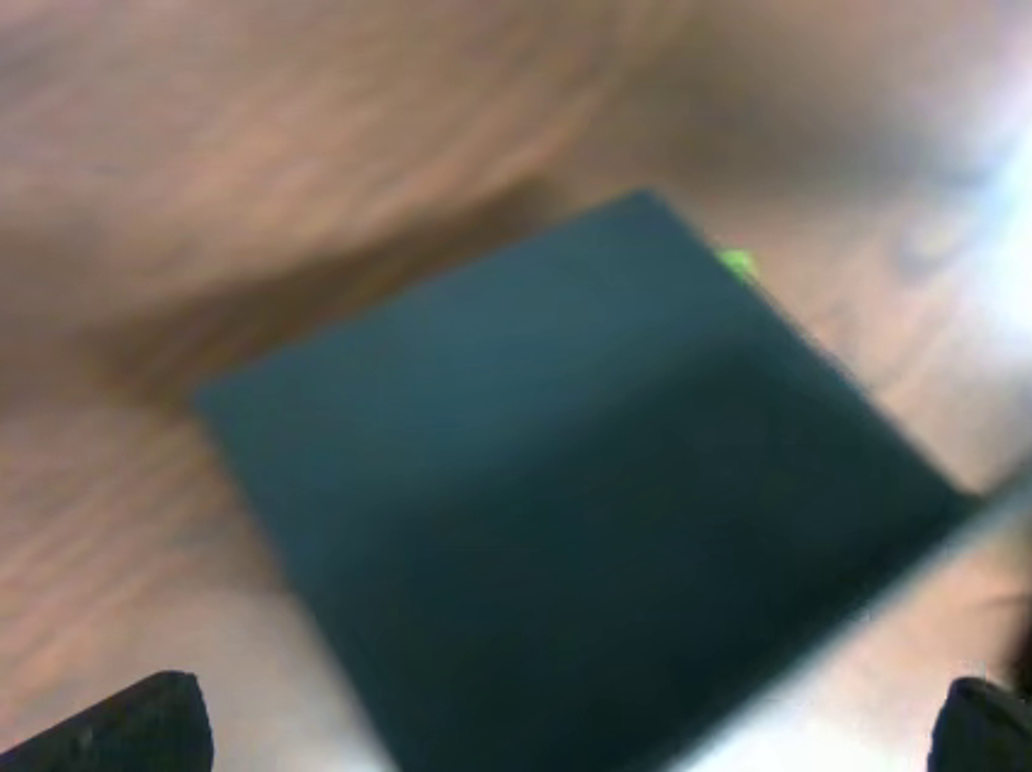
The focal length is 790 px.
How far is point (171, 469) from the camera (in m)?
0.335
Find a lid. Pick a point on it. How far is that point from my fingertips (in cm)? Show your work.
Where the fingertips would meet: pixel (555, 716), depth ~ 9.5 cm
Lid: pixel (559, 496), depth ~ 26.8 cm
Forward = object depth - fingertip depth = 26.8 - 9.5 = 17.3 cm
Right of the fingertips ~ 0.0 cm
Down from the fingertips ~ -1.4 cm
Straight-line distance = sqrt(forward**2 + right**2 + down**2) = sqrt(17.3**2 + 0.0**2 + (-1.4)**2) = 17.4 cm
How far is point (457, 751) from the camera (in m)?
0.229
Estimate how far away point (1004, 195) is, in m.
0.518
